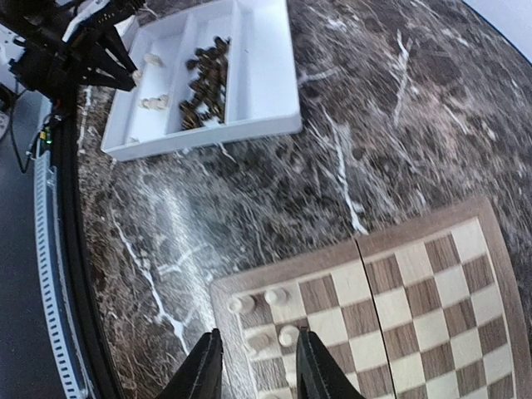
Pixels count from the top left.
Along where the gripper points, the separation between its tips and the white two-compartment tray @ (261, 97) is 11.8 in.
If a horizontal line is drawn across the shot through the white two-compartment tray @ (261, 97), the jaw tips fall below it.
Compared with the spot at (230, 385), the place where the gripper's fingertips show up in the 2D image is higher.
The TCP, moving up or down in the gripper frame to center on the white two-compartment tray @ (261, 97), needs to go 2.2 in up.
